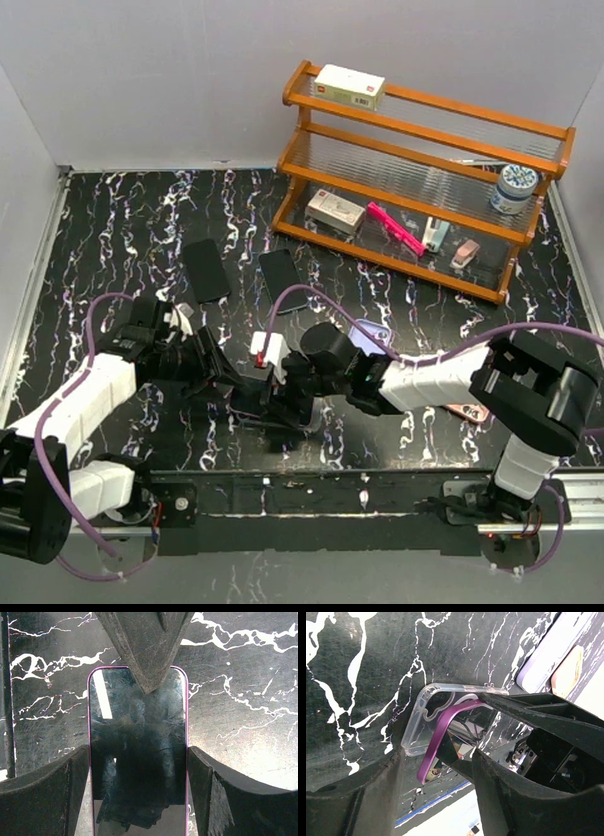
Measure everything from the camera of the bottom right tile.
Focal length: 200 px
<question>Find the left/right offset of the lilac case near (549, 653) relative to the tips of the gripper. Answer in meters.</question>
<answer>0.153 meters to the right</answer>
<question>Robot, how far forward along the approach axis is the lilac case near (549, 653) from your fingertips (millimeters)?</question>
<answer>171 millimeters</answer>
